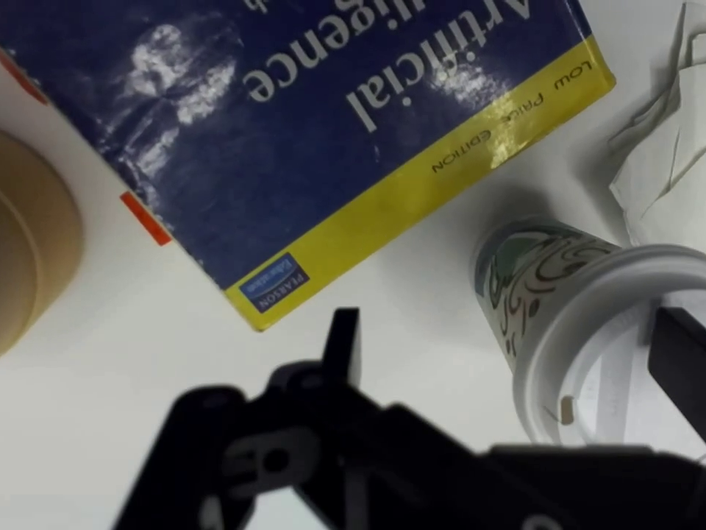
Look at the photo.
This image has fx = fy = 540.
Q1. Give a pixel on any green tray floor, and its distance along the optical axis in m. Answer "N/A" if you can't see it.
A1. N/A

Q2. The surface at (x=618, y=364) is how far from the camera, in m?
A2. 0.16 m

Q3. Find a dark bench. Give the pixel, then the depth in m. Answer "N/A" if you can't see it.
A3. N/A

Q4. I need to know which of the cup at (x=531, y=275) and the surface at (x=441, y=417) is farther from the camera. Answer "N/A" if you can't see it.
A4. The surface at (x=441, y=417)

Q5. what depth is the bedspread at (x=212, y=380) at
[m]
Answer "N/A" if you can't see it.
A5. N/A

